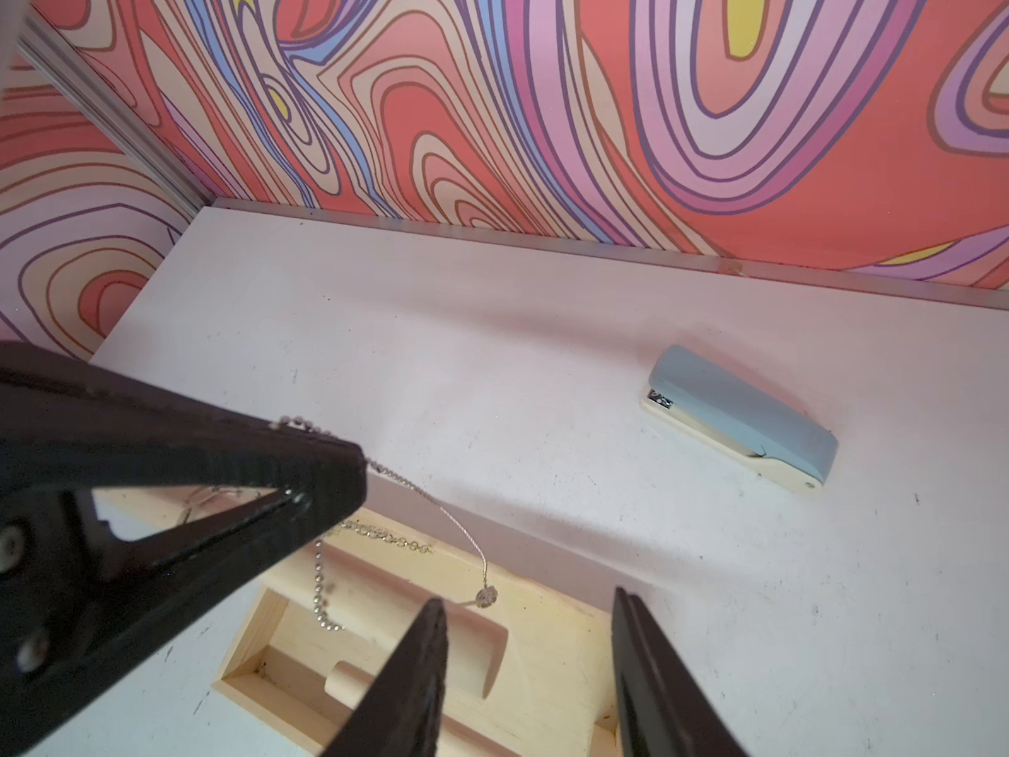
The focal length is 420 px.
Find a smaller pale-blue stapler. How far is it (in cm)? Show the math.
Location: (700, 398)
Endpoints: (723, 453), (759, 390)
Apparent span = √((759 - 723)² + (453 - 390)²) = 73 px
True span ≈ 6.0 cm
Distance = focal length × true span / apparent span = 420 × 6.0 / 73 = 34.5 cm
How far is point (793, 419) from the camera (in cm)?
32.0
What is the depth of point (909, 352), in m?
0.377
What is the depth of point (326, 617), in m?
0.131
